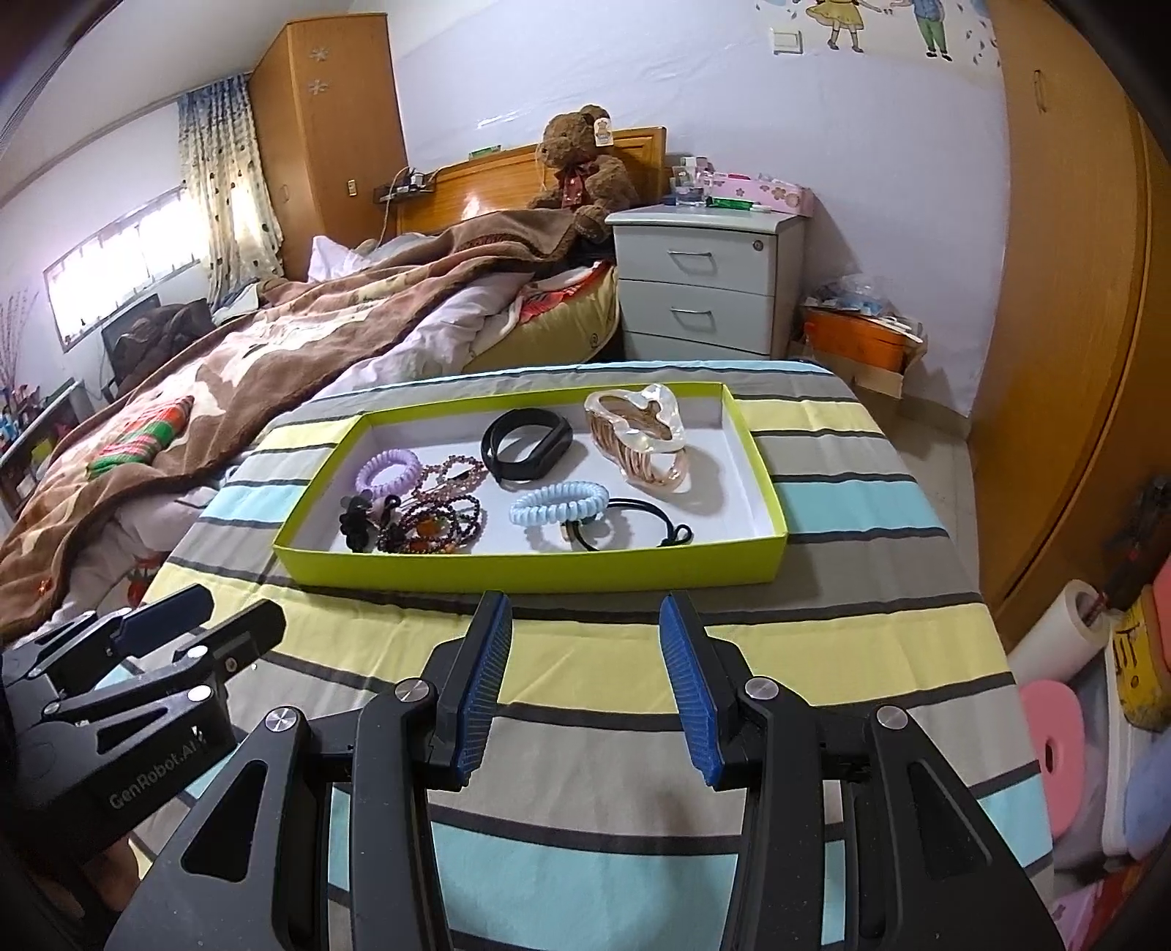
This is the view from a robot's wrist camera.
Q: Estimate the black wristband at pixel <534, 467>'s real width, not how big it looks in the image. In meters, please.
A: About 0.059 m.
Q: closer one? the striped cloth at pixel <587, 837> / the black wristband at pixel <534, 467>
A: The striped cloth.
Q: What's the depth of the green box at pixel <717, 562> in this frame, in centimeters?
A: About 19.5 cm.
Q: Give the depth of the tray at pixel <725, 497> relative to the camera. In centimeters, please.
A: About 25.6 cm.
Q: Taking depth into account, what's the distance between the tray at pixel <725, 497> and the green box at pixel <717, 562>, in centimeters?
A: About 7.1 cm.
